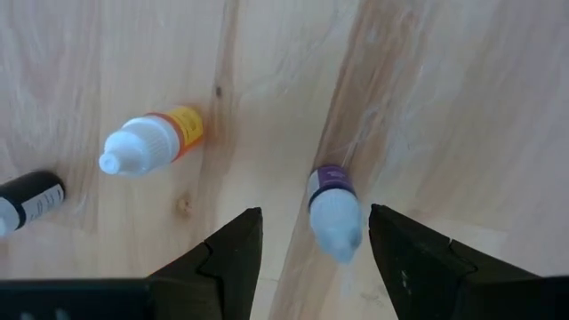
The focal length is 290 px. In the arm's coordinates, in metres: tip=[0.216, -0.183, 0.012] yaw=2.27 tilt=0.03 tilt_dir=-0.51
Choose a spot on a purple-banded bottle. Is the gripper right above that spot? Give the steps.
Purple-banded bottle: at (335, 209)
Going straight down, the gripper lands at: (313, 212)
Error right in the image ~ 0.007 m
Error up in the image ~ 0.005 m
Image right, in the arm's axes = (cos(yaw), sin(yaw)) = (cos(2.27), sin(2.27)) = (-0.644, 0.765)
Image up, in the arm's axes = (-sin(yaw), cos(yaw)) = (-0.765, -0.644)
Move = error right * image right + error up * image up = 0.007 * (-0.644, 0.765) + 0.005 * (-0.765, -0.644) = (-0.008, 0.002) m
Goal = tip + move = (0.216, -0.183) + (-0.008, 0.002) = (0.208, -0.181) m
Length of the move = sqrt((-0.008)**2 + 0.002**2) = 0.008 m
Lined up (within 0.02 m)? 0.008 < 0.02, so yes
